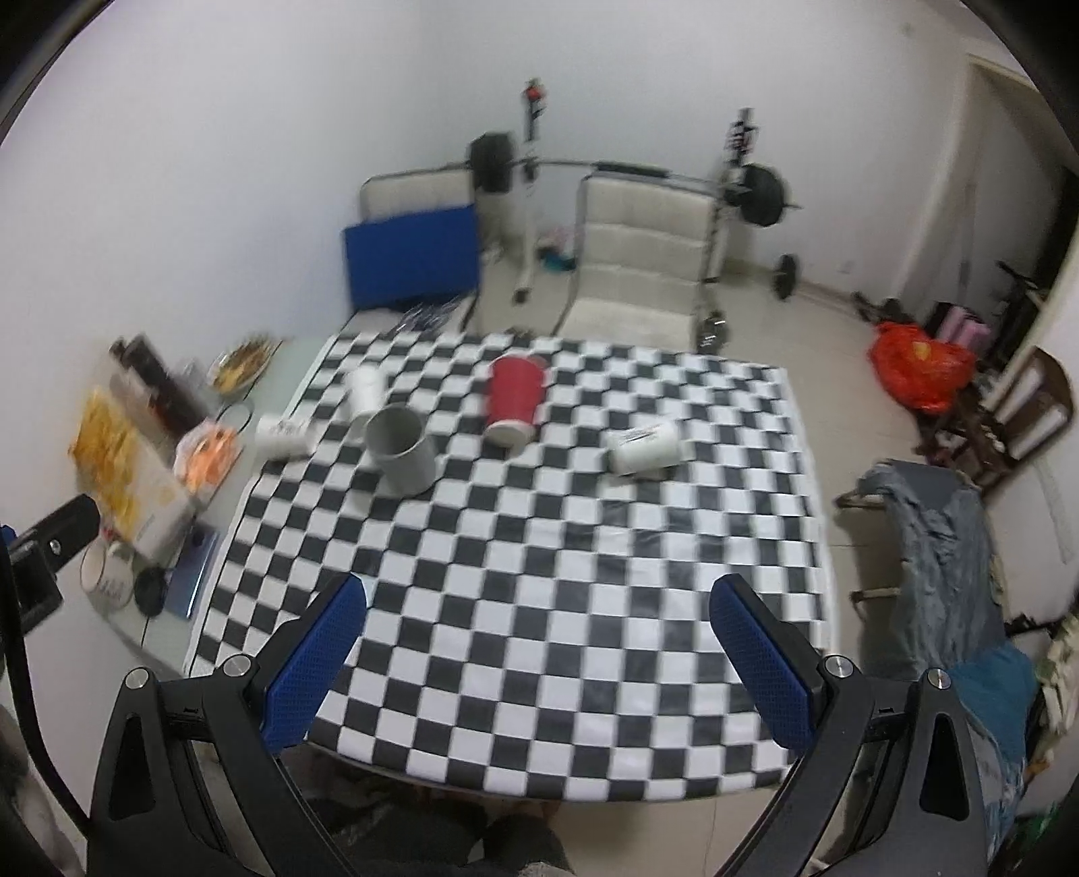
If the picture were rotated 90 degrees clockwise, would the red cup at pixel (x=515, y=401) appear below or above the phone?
below

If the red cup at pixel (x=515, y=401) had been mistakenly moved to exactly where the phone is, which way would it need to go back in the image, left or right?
right

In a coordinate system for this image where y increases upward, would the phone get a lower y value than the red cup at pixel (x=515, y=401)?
yes

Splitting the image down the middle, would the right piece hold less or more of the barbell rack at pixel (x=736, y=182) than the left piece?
more

